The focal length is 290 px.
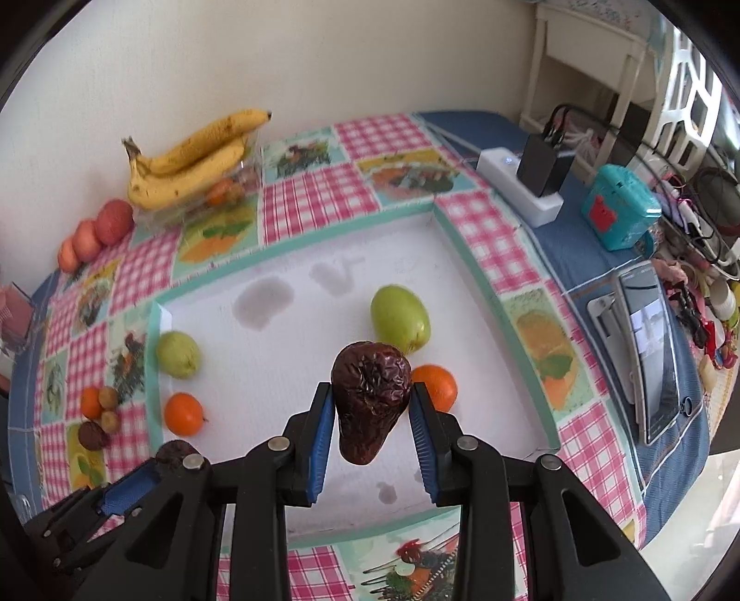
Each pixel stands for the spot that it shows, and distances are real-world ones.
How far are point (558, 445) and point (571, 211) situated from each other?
28.3cm

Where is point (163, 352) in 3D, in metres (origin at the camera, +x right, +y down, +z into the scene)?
(-0.167, 0.028, 0.186)

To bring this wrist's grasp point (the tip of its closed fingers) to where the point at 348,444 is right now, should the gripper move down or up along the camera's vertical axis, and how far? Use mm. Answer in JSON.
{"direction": "down", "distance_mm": 18}

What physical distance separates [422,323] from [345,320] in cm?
6.7

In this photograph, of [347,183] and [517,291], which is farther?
[347,183]

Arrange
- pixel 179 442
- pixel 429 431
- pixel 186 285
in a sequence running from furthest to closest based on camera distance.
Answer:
pixel 186 285
pixel 179 442
pixel 429 431

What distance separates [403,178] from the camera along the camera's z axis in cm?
29.4

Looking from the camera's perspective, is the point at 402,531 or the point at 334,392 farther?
the point at 402,531

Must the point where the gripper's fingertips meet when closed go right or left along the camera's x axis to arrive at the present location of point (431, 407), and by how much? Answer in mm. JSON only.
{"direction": "right", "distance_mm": 21}

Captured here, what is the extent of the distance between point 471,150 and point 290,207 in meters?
0.26

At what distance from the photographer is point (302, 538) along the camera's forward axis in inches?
5.92

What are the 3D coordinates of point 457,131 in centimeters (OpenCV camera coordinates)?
(13.7, -29.1, 35.8)

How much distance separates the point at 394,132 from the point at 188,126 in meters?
0.33

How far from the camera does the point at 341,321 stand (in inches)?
8.77

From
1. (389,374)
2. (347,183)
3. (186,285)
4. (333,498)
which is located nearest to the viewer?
(389,374)

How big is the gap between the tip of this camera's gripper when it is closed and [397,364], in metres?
0.03

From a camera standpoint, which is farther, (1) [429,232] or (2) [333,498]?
(1) [429,232]

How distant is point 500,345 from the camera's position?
200 millimetres

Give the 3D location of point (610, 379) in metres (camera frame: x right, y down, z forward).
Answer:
(0.216, 0.055, 0.182)

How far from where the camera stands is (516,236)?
249 millimetres

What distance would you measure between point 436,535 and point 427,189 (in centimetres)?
31.5

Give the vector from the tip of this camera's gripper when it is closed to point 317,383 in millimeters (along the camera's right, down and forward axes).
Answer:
(-39, 12, 74)

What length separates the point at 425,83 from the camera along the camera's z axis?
35.1 centimetres

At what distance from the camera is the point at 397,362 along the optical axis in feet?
0.36

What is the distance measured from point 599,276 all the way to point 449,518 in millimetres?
273

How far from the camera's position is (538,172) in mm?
223

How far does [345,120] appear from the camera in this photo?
384 mm
